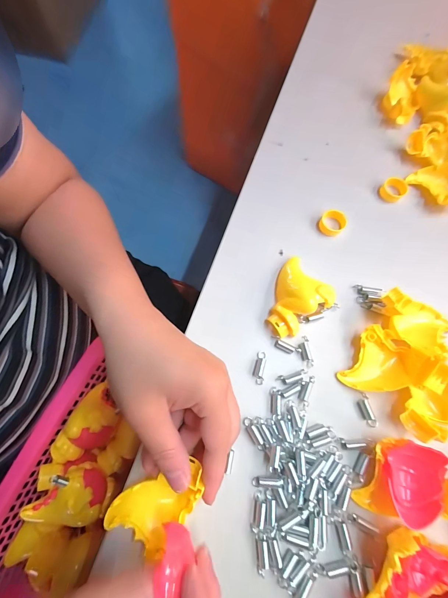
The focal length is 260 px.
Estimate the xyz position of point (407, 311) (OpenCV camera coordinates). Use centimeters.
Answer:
(17.0, 1.2, 24.4)

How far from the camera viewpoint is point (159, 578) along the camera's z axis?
0.464 ft

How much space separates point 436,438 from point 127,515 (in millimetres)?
234

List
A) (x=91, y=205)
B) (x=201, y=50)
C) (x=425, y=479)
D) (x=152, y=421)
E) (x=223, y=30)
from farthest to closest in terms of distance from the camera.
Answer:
(x=201, y=50) > (x=223, y=30) > (x=91, y=205) > (x=425, y=479) > (x=152, y=421)

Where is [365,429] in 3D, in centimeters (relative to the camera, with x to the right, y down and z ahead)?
(11.9, 11.0, 22.2)

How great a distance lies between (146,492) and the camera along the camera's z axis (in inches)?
7.81

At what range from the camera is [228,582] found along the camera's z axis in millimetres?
192

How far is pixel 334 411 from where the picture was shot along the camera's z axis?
0.226 metres

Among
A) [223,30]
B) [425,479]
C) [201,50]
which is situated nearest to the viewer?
[425,479]

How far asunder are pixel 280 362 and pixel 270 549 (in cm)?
13.4

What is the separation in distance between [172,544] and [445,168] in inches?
16.21

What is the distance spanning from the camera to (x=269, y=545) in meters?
0.192

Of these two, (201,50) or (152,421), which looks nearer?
(152,421)

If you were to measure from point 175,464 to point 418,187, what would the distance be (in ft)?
1.177

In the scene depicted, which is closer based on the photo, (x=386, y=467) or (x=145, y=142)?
(x=386, y=467)

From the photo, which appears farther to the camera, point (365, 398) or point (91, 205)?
point (91, 205)

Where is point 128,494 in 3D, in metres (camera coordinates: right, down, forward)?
(-0.071, 0.147, 0.198)

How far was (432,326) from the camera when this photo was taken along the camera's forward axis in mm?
242

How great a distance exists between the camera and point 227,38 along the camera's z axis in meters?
0.694

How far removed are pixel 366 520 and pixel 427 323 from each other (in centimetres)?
17.1

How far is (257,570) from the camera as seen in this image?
0.626 ft

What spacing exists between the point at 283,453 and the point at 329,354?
0.302 feet

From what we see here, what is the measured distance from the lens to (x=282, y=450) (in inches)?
8.21
